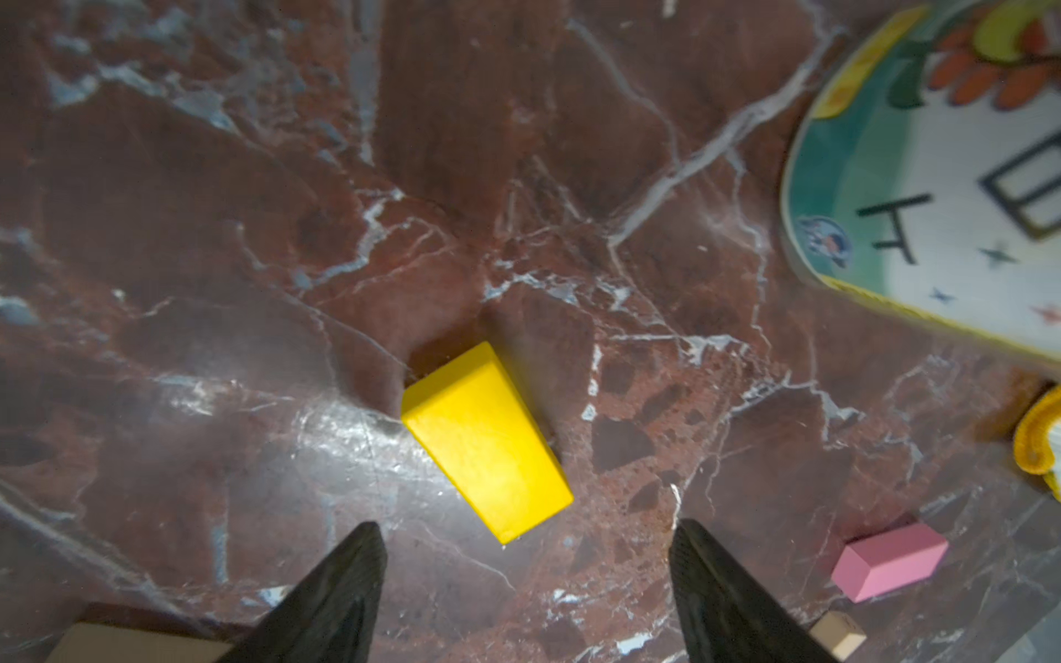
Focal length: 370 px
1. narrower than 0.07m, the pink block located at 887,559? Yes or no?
yes
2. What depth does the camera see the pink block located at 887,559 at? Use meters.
approx. 0.210m
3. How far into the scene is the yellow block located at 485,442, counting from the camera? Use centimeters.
approx. 10.7cm
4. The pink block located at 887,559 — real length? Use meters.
approx. 0.069m
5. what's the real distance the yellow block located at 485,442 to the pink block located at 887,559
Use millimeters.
approx. 256mm
